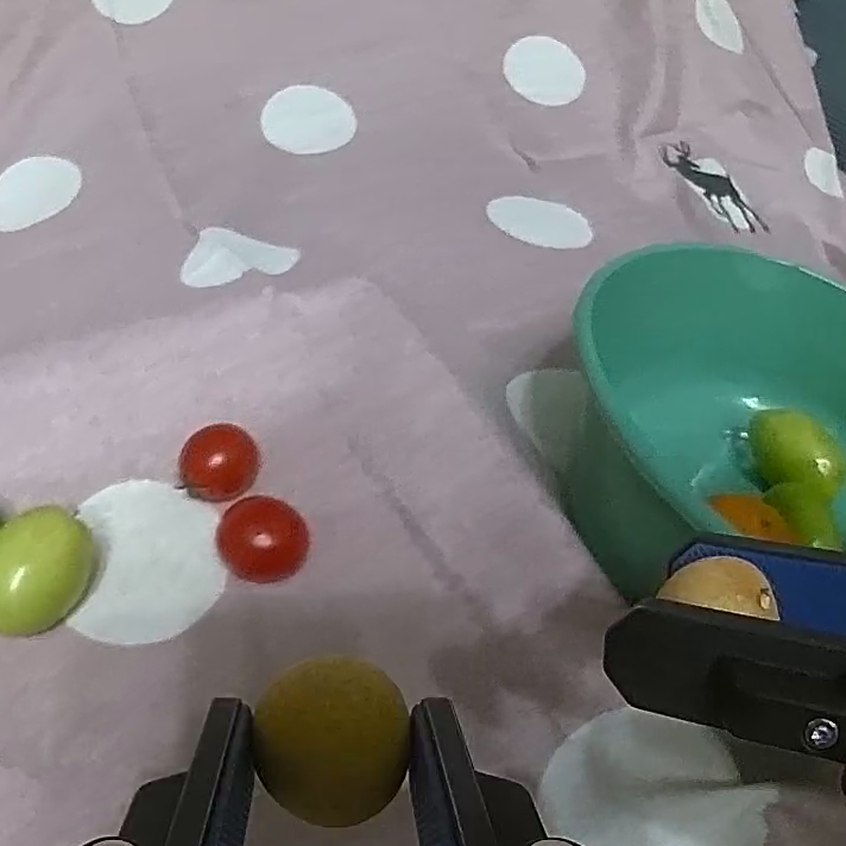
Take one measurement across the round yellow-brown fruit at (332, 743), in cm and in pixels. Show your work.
Physical span: about 2.8 cm
Edge pixels: (332, 656), (332, 827)
Span in pixels = 827 - 656 = 171 px
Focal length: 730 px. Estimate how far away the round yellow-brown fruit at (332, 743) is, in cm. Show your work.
Depth = focal length * physical span / span in pixels = 730 * 2.8 / 171 = 12.0 cm
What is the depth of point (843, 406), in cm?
28.1
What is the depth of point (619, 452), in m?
0.194
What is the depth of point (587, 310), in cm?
22.4
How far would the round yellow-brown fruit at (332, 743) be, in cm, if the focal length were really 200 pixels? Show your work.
Depth = focal length * physical span / span in pixels = 200 * 2.8 / 171 = 3.3 cm
